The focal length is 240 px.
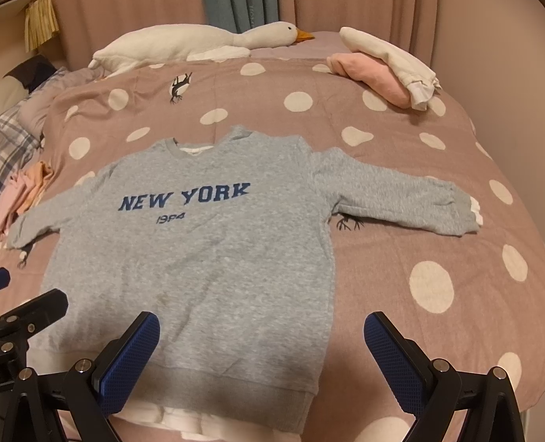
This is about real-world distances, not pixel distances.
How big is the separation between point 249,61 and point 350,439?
0.78 m

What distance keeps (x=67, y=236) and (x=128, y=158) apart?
0.20 metres

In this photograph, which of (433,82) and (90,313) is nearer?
(90,313)

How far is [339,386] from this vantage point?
0.18 metres

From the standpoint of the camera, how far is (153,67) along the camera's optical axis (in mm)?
563

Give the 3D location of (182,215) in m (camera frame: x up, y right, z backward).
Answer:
(0.009, -0.122, -0.319)

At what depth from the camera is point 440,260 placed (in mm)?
254

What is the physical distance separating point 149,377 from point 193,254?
0.482 ft

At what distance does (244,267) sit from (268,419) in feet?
0.52

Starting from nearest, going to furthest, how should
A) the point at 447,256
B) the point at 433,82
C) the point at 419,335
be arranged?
the point at 419,335 < the point at 447,256 < the point at 433,82

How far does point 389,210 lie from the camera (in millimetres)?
287

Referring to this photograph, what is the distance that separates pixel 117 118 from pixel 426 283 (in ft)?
2.53

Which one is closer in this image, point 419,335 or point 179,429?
point 179,429

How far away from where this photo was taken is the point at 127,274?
0.25 meters

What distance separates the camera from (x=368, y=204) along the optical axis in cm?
28.7

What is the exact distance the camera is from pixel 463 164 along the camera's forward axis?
383 mm

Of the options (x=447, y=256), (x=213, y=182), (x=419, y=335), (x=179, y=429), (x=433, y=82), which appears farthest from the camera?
(x=433, y=82)

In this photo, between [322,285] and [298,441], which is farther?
[322,285]

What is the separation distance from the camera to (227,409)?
0.15m

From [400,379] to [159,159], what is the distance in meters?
0.47

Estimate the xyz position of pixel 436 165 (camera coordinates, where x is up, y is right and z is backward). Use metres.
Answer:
(0.113, 0.310, -0.379)

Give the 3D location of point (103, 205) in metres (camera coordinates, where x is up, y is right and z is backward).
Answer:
(0.033, -0.289, -0.345)

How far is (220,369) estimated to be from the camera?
0.608ft
